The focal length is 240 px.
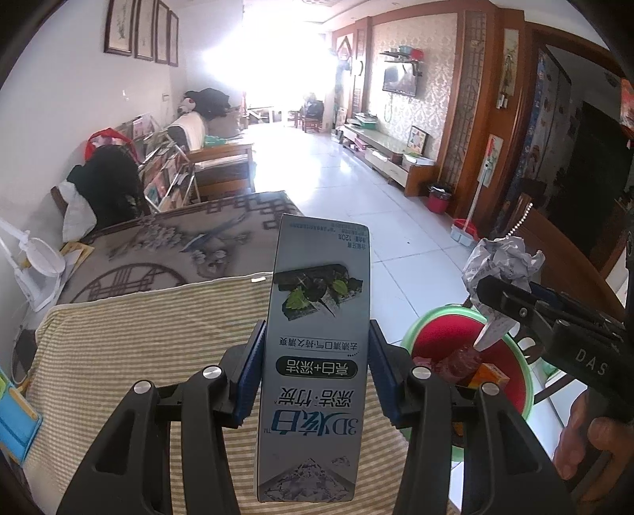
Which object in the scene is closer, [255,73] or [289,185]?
[289,185]

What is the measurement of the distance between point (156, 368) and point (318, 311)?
0.35m

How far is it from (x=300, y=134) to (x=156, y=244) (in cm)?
438.6

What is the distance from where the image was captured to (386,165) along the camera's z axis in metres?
2.55

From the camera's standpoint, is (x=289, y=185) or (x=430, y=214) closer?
(x=430, y=214)

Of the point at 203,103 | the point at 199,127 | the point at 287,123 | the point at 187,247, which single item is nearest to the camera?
the point at 187,247

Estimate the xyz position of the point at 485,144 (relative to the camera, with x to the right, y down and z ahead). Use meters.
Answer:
(1.467, -1.070, 1.555)

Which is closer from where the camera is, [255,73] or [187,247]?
[187,247]

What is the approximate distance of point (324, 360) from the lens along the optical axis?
0.10m

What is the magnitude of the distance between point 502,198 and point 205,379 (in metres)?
2.39

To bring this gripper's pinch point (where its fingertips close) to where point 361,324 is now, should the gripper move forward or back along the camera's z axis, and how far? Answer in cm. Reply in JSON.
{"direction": "back", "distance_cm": 2.3}

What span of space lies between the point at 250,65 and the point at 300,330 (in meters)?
5.35

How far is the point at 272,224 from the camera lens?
0.58m

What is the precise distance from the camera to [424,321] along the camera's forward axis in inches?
12.68

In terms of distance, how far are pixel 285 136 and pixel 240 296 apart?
4.39 meters

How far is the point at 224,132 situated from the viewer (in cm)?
261.3

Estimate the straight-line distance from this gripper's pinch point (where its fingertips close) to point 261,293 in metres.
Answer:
0.31

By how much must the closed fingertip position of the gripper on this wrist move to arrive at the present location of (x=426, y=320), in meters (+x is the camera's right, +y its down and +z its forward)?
(0.159, 0.042, 0.194)

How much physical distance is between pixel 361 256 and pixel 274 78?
17.709 feet

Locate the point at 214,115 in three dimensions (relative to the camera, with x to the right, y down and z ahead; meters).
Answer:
(-1.336, -1.975, 2.513)

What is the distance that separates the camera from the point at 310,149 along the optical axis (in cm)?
344.6

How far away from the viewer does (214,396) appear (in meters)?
0.07

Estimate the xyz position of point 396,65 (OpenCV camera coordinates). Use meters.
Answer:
(1.001, -2.530, 2.161)

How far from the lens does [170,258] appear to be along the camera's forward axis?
0.48 metres

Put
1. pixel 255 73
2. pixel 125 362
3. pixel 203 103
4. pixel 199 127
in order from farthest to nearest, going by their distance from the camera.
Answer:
pixel 255 73
pixel 203 103
pixel 199 127
pixel 125 362

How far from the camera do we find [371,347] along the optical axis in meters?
0.10

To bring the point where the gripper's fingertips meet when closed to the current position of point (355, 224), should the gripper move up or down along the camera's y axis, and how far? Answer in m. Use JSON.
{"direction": "up", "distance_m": 0.057}
